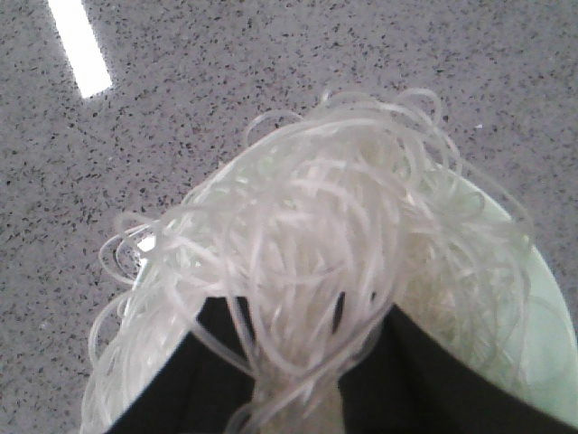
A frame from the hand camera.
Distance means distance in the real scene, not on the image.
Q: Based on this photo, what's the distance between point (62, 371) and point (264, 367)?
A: It comes to 15.0 cm.
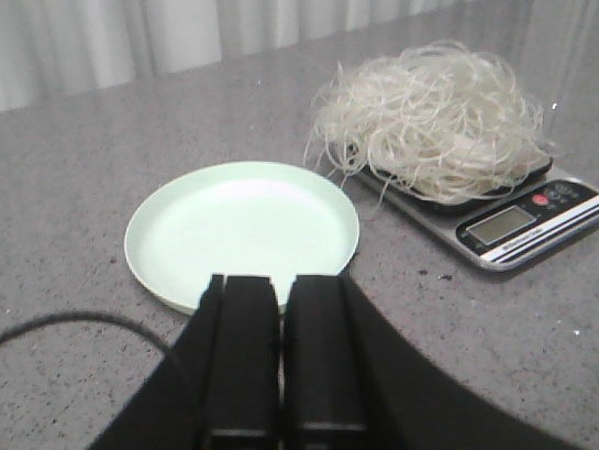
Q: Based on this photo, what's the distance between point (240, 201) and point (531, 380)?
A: It comes to 26.8 cm.
